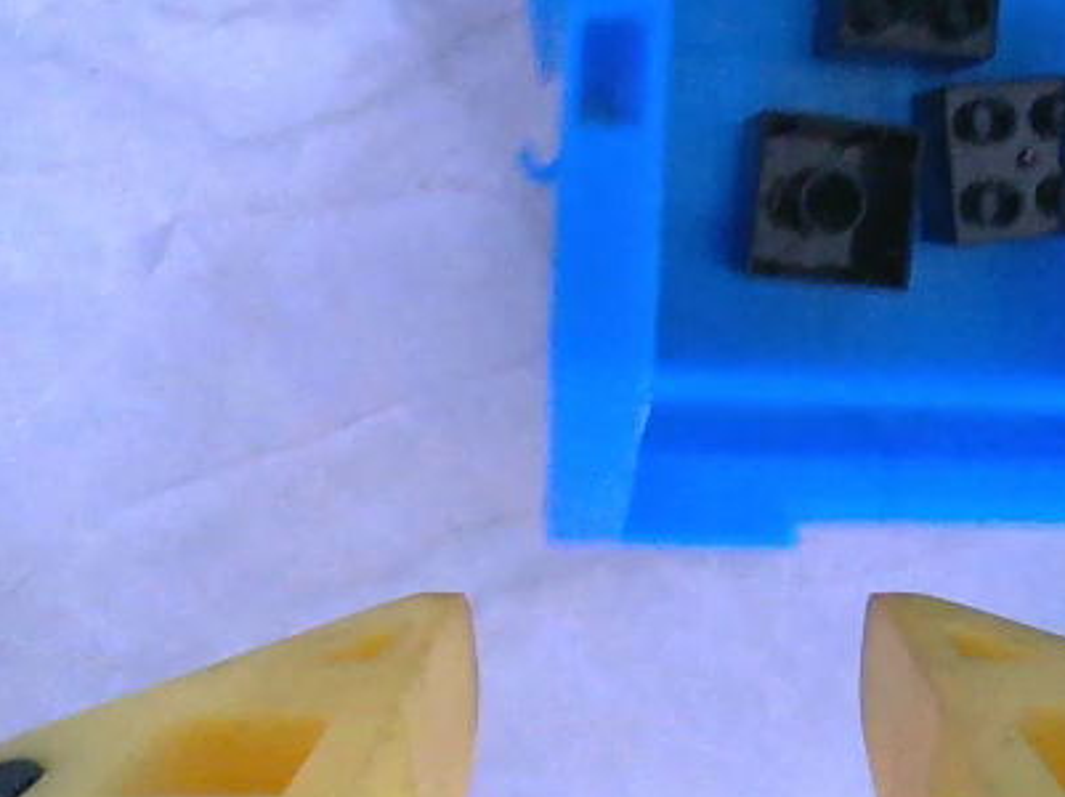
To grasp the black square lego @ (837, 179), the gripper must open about 3.2 cm.
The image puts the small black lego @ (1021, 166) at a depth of 20.5 cm.
